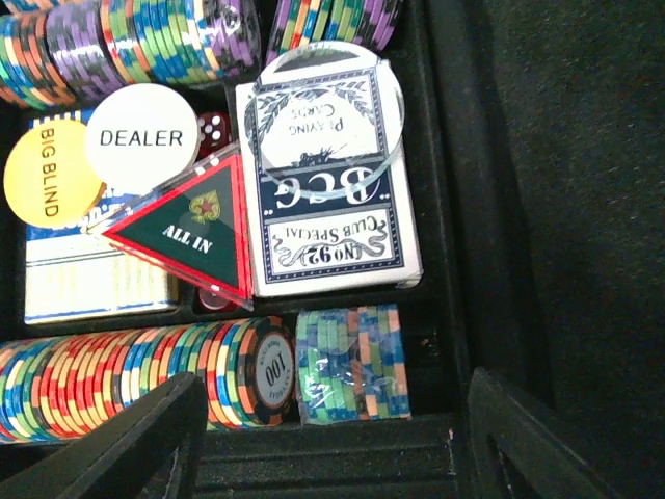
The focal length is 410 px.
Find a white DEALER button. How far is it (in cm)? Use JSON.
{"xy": [141, 137], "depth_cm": 16.6}
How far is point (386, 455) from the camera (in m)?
0.162
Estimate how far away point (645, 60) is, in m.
0.097
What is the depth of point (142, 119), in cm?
16.7
